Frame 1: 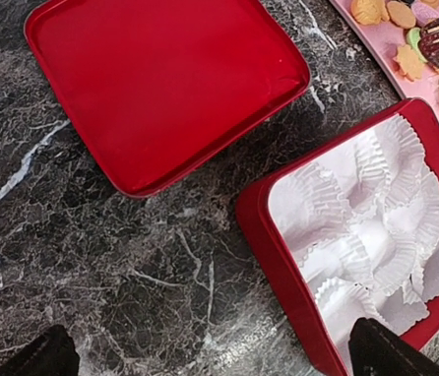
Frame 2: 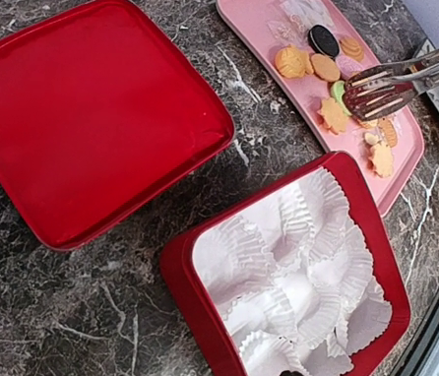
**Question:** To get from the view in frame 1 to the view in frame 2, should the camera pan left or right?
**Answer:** right

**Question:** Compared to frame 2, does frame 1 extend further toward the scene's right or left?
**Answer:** left

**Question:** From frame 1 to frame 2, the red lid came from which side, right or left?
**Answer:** right

